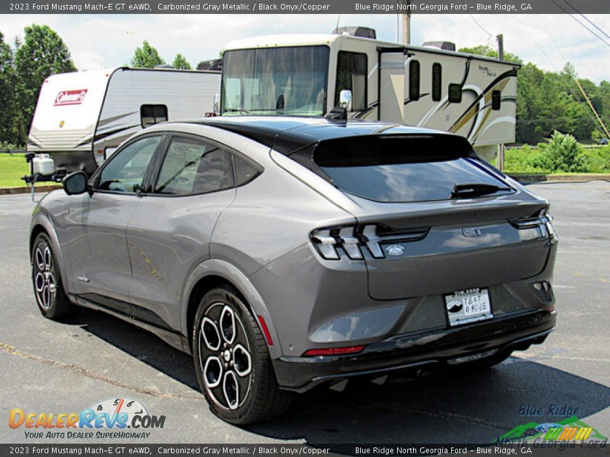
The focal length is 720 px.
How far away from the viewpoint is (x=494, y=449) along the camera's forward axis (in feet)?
12.3

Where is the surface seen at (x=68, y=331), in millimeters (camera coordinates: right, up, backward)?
(-1998, -872, -6117)

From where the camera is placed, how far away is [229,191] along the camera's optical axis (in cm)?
430

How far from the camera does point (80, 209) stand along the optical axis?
575cm

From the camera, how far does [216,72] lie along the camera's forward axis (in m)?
22.6

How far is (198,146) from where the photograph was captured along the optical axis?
15.5 ft

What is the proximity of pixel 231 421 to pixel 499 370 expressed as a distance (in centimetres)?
199

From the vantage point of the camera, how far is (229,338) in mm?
4055

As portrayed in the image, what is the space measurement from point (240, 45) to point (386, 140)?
10.9 m

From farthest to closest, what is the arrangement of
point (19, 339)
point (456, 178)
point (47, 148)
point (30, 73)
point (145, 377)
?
1. point (30, 73)
2. point (47, 148)
3. point (19, 339)
4. point (145, 377)
5. point (456, 178)

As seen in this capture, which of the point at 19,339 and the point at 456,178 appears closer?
the point at 456,178

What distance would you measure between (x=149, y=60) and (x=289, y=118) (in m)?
72.5

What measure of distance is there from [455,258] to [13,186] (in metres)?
21.1

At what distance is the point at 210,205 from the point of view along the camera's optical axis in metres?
4.33

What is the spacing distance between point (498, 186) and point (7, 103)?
240 feet

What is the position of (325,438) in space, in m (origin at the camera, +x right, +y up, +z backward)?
(0.11, -1.13, -3.91)

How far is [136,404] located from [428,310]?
1.92 metres

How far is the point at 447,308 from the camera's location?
3783 mm

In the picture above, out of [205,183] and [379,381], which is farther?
[205,183]

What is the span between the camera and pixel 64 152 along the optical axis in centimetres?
2131

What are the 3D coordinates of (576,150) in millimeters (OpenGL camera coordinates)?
(10941, 3142, -29250)

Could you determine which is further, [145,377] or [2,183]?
[2,183]

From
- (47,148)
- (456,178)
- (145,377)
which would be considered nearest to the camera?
(456,178)
